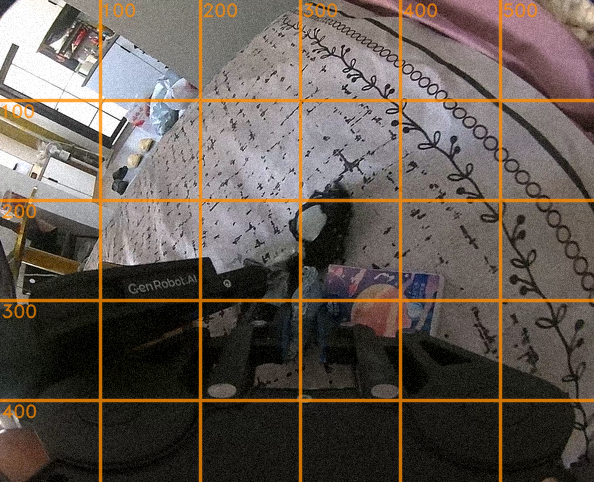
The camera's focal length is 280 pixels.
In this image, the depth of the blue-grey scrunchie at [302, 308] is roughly 13.2 cm.
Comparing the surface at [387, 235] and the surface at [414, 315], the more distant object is the surface at [387, 235].
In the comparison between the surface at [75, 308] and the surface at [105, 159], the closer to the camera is the surface at [75, 308].
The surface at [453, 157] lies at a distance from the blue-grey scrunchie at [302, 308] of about 13.7 cm.
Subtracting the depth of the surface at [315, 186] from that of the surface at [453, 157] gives -6.7 cm.
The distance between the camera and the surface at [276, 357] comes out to 8.8 cm.
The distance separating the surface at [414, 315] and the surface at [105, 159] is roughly 354.2 cm.
